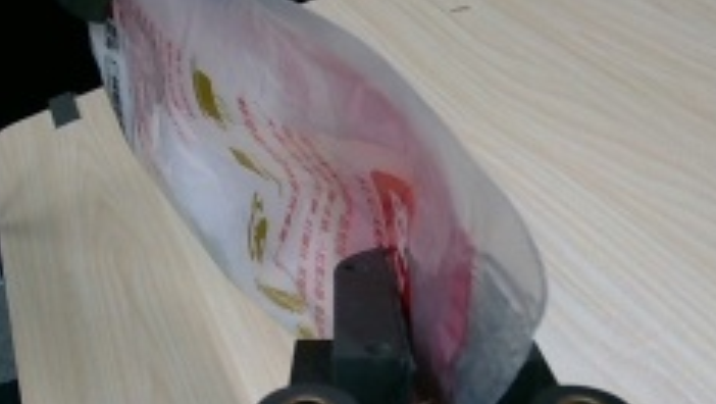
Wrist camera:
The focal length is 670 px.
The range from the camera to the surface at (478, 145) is forty-one centimetres.
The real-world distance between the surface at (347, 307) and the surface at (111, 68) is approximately fourteen centimetres.
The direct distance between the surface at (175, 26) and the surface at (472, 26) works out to thirty-nine centimetres.
